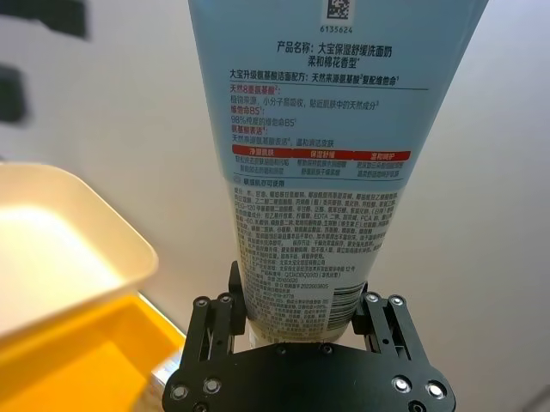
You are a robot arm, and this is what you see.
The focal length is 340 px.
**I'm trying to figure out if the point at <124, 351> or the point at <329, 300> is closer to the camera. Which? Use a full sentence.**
Between the point at <124, 351> and the point at <329, 300>, the one that comes first in depth is the point at <329, 300>.

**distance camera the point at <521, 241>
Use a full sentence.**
The distance from the camera to the point at <521, 241> is 32.5 cm.

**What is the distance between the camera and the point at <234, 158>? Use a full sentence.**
The point at <234, 158> is at a depth of 10.1 cm.

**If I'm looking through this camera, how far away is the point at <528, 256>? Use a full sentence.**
The point at <528, 256> sits 32.4 cm from the camera.

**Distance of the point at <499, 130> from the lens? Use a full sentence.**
Looking through the camera, the point at <499, 130> is about 32.0 cm away.

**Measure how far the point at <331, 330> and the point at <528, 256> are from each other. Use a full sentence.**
Between the point at <331, 330> and the point at <528, 256>, the distance is 28.4 cm.

